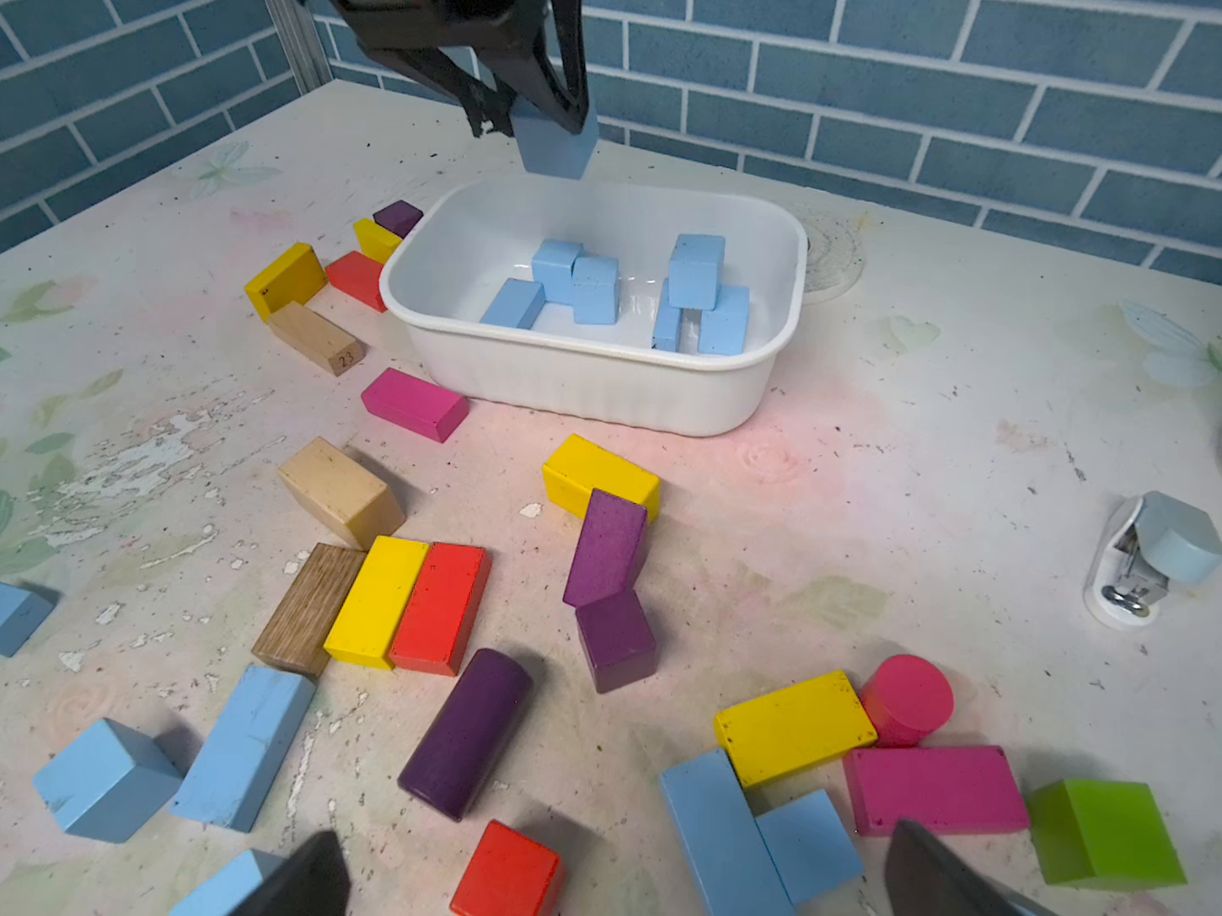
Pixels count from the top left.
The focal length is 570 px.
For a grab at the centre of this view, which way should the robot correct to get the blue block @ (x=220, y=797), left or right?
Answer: Left
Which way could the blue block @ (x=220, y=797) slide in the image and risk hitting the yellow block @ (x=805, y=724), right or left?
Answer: Right
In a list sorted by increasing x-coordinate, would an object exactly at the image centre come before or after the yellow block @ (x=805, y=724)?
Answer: Before
